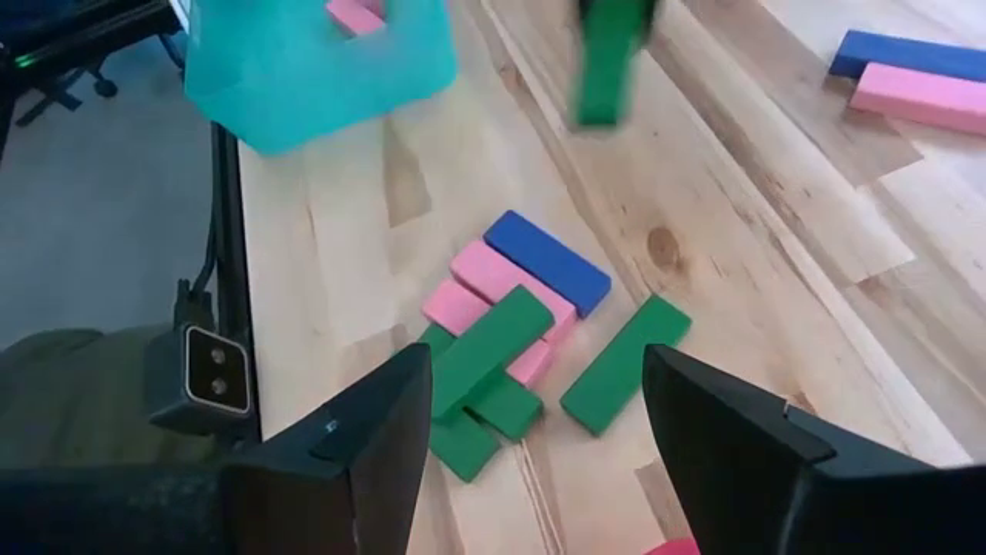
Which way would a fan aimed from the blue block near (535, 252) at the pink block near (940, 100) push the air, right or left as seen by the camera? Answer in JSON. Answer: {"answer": "right"}
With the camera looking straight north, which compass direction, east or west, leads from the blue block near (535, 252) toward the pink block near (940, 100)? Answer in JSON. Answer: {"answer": "east"}
